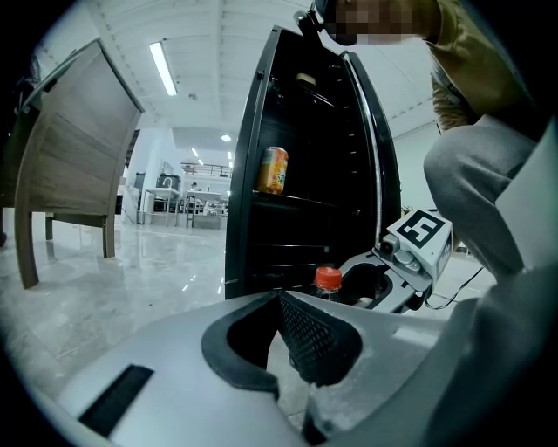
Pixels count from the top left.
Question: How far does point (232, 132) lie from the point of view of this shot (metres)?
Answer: 3.465

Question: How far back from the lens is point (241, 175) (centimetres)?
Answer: 19.5

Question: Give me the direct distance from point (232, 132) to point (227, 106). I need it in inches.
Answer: 40.4

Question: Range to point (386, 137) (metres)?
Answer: 0.287

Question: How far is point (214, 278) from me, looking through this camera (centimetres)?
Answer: 42.5

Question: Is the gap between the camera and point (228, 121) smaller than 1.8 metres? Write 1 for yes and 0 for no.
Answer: 0

